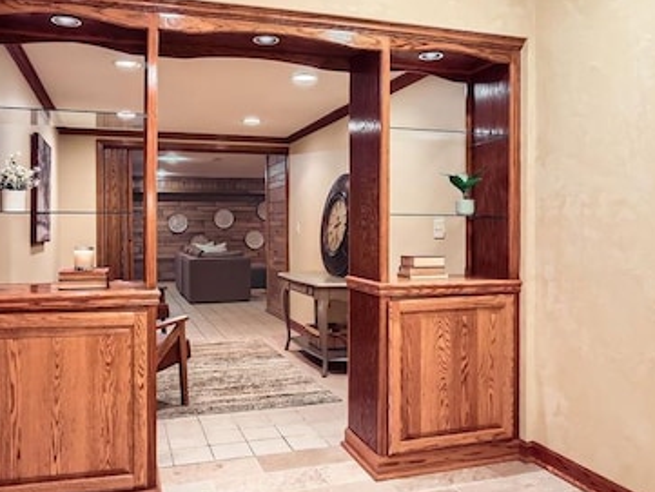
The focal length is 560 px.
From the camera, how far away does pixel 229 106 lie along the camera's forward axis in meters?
5.25

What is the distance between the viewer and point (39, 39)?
8.14ft

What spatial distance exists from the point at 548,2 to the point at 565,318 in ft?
5.18

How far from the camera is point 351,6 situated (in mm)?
2636

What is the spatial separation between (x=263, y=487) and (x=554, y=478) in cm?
139

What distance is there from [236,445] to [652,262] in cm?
223

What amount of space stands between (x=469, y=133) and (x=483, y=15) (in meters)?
0.66

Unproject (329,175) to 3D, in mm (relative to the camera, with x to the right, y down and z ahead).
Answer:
(4, -756, 5942)

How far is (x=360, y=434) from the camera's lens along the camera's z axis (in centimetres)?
299

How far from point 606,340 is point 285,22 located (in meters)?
2.03

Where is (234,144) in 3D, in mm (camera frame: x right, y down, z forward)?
(-1160, -1264, 6846)

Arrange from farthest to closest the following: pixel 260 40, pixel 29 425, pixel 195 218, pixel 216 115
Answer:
pixel 195 218 → pixel 216 115 → pixel 260 40 → pixel 29 425

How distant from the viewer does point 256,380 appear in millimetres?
4541

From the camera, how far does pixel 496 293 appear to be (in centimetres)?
295

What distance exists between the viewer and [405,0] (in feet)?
8.99

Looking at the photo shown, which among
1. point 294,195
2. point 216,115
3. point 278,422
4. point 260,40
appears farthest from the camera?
point 294,195

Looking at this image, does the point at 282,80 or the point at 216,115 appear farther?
the point at 216,115

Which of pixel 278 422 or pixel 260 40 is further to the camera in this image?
pixel 278 422

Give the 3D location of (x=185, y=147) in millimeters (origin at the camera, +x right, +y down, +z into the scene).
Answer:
(-1730, -1194, 6666)

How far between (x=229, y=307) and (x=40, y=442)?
21.9ft

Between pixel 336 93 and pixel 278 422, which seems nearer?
pixel 278 422

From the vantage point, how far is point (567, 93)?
2.76 m

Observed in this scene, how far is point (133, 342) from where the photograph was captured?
7.70 ft
